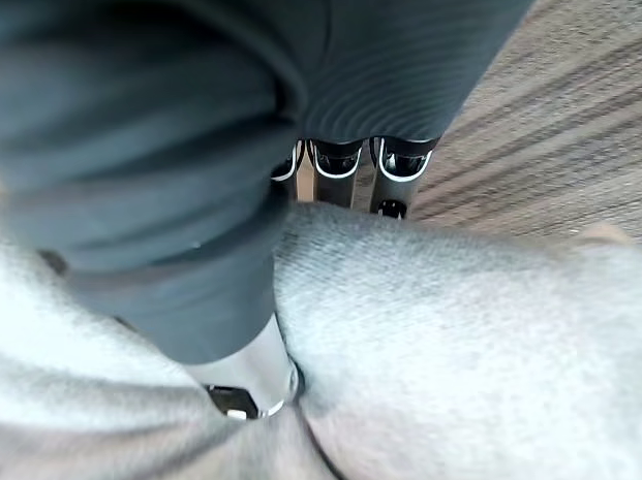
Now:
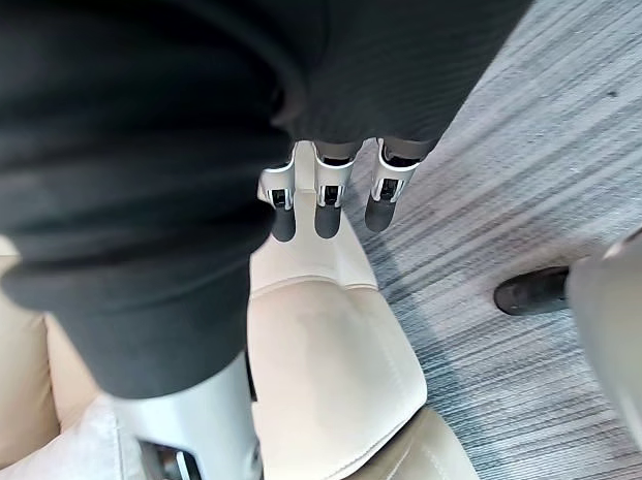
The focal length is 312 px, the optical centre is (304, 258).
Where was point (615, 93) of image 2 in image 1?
out of view
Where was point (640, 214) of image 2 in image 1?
out of view
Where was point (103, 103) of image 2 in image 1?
on the gripper
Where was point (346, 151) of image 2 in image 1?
on the gripper
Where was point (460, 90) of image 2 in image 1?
on the gripper
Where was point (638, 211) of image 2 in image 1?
out of view
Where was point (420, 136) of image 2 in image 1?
on the gripper
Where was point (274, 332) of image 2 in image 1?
out of view
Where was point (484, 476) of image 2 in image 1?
out of view
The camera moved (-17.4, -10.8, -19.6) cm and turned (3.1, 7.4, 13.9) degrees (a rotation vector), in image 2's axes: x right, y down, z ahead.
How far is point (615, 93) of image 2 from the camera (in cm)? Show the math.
Match in image 1: out of view, so can't triangulate
Depth by eye ≈ 44.6 cm
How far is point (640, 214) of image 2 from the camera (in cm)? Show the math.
Match in image 1: out of view, so can't triangulate
Depth by eye ≈ 42.6 cm
